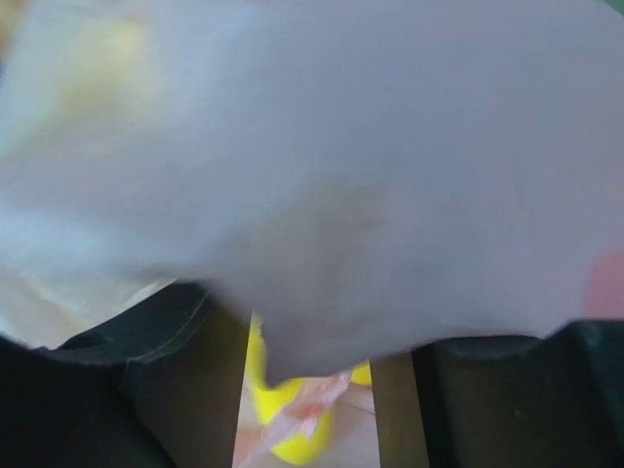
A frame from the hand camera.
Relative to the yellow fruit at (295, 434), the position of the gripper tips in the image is higher.
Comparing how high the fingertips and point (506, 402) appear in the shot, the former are higher.
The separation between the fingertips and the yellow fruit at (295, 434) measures 13 centimetres.
